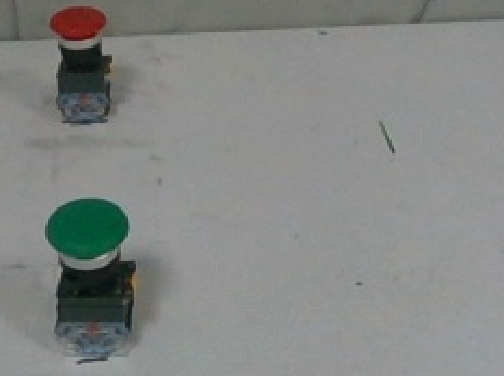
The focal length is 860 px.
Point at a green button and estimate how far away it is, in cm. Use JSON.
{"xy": [87, 227], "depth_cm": 39.4}
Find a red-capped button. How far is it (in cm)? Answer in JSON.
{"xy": [76, 22], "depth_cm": 57.8}
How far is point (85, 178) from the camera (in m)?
0.553
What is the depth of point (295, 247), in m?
0.491
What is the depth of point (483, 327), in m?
0.435
